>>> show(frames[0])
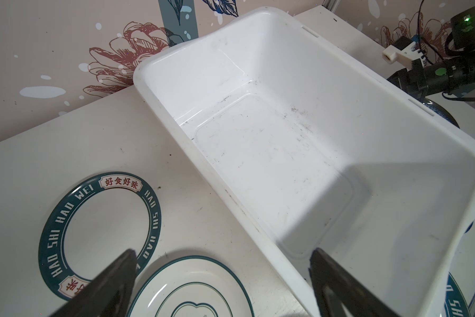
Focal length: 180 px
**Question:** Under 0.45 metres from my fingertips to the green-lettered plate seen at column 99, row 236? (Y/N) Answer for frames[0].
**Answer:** Y

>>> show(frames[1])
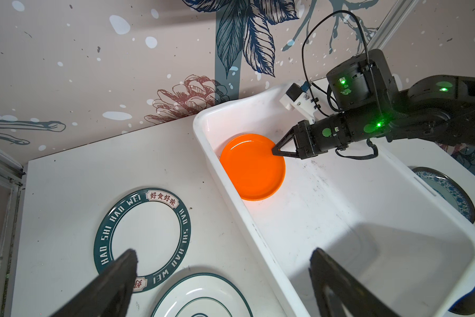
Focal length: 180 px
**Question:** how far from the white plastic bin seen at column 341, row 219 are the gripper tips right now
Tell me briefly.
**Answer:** roughly 0.429 metres

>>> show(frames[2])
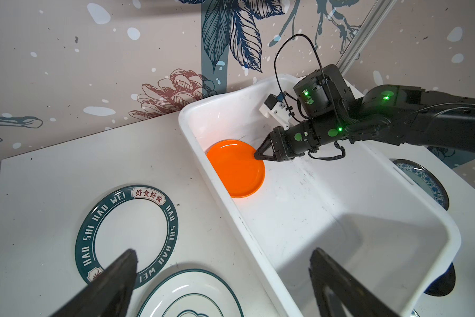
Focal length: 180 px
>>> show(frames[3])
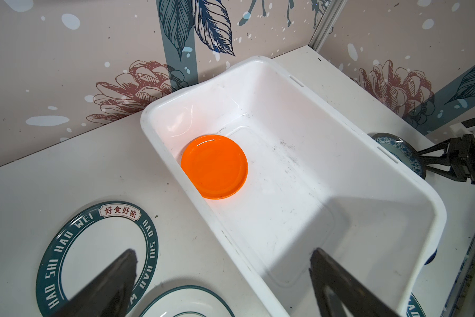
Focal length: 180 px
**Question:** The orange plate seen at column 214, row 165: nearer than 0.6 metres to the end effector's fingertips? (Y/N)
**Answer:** Y

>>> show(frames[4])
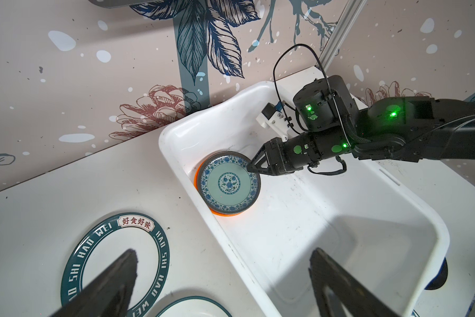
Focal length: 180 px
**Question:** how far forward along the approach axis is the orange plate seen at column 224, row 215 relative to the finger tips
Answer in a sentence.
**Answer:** The orange plate seen at column 224, row 215 is 0.235 metres ahead.

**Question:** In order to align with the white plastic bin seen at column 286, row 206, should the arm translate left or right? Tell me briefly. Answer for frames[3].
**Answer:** Confirmed: right.

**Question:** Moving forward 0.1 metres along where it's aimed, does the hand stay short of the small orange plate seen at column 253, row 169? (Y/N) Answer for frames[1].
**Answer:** Y

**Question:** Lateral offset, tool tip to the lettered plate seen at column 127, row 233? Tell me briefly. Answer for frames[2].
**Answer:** It comes to 0.188 metres left.

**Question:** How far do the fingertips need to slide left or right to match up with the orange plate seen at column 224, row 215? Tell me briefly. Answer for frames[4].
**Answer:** Around 0.007 metres right.

